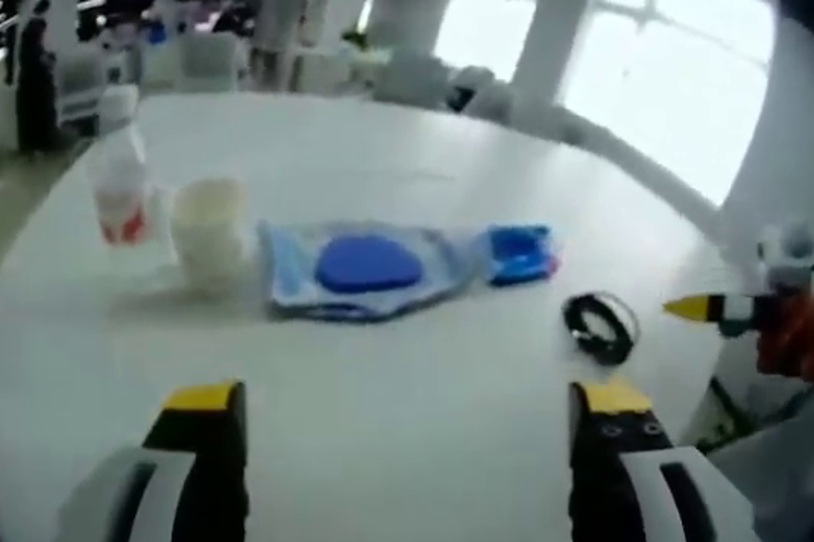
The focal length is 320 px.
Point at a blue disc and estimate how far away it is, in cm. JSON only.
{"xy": [354, 264], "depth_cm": 31.0}
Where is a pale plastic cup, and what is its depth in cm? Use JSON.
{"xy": [205, 208], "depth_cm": 22.0}
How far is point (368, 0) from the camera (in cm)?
443.2
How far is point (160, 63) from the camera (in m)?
2.250
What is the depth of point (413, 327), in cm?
28.3
